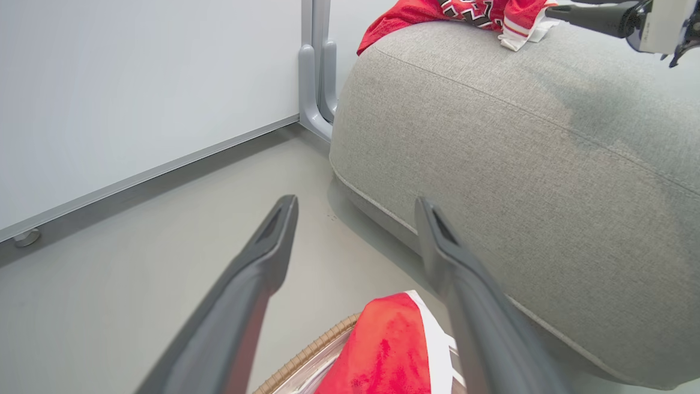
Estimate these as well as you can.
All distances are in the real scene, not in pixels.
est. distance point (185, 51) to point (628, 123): 611 millimeters.
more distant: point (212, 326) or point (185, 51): Point (185, 51).
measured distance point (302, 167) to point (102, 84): 396 millimeters.
